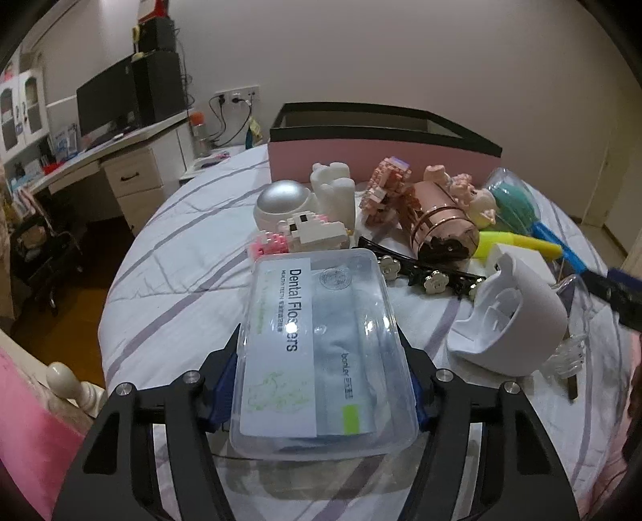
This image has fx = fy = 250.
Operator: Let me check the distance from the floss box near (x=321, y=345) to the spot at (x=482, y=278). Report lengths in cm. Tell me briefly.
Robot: roughly 11.3 cm
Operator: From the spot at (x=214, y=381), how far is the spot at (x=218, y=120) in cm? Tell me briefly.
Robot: Approximately 145.1 cm.
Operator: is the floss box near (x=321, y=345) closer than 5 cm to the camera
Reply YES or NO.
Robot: NO.
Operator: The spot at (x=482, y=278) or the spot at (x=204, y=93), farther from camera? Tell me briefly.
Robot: It's the spot at (x=204, y=93).
